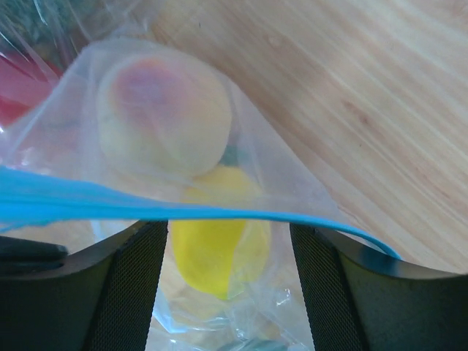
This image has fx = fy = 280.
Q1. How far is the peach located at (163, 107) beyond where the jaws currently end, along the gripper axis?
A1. 9.1 cm

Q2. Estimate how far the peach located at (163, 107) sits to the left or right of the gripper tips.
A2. 4.9 cm to the left

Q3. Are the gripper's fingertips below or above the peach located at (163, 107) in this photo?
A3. below

